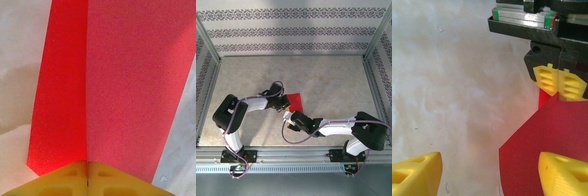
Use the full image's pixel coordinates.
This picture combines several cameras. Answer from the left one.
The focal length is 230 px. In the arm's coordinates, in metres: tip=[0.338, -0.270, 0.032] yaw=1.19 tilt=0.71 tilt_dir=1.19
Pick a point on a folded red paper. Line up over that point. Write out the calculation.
Folded red paper: at (137, 51)
Going straight down, the gripper lands at: (72, 159)
Error right in the image ≈ 0.037 m
Error up in the image ≈ 0.042 m
Image right, in the arm's axes = (cos(yaw), sin(yaw)) = (cos(1.19), sin(1.19)) = (0.372, 0.928)
Image up, in the arm's axes = (-sin(yaw), cos(yaw)) = (-0.928, 0.372)
Move = error right · image right + error up · image up = 0.037 · (0.372, 0.928) + 0.042 · (-0.928, 0.372) = (-0.025, 0.050) m
New position = tip + move = (0.338, -0.270) + (-0.025, 0.050) = (0.313, -0.220) m
Length of the move = √((-0.025)² + 0.050²) = 0.056 m
Already lined up (within 0.02 m)? 0.056 ≥ 0.02, so no
